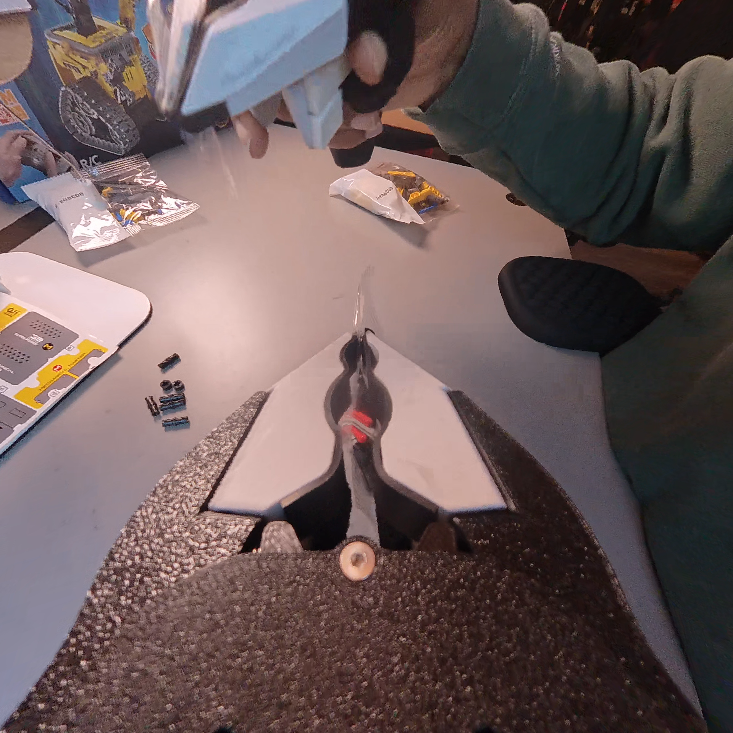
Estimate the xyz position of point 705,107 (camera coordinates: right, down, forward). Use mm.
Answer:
(249, -190, 226)

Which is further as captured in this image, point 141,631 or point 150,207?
point 150,207

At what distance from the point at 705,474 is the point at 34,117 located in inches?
24.84

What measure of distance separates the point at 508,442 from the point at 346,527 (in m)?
0.151

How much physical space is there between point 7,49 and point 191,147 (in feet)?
1.013

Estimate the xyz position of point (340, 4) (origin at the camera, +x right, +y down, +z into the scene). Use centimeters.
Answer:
(-0.8, -11.5, 9.7)

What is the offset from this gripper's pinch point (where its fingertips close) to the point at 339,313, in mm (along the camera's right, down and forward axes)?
(-27, -37, 147)

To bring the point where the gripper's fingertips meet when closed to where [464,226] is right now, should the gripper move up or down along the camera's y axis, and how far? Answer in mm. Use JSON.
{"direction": "up", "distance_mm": 172}

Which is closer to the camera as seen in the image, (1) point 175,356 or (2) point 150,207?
(1) point 175,356

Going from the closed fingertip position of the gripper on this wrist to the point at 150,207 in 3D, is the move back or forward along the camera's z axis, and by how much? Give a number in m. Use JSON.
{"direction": "forward", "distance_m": 0.184}

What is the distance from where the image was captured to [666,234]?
27.1 cm

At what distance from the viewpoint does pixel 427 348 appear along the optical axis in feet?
0.941

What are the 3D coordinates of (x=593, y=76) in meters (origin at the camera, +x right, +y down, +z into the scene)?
(0.159, -0.203, 0.215)

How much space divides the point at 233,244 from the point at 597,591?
38.2 centimetres

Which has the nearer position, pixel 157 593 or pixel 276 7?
pixel 157 593

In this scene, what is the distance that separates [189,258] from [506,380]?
0.335 metres

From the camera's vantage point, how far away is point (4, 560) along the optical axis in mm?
168

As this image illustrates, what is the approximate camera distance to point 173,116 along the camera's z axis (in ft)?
0.316

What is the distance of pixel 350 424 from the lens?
0.233 m

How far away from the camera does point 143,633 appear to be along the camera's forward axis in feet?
0.144

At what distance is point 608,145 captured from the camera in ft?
0.781

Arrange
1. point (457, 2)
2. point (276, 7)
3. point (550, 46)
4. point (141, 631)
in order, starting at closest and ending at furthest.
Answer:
1. point (141, 631)
2. point (276, 7)
3. point (457, 2)
4. point (550, 46)

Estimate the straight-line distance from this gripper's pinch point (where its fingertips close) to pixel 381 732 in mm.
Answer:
130

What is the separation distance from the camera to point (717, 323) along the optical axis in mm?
207

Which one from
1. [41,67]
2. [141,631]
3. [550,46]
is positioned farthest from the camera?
[41,67]

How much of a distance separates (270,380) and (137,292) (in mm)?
156

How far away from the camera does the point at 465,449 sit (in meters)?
0.078
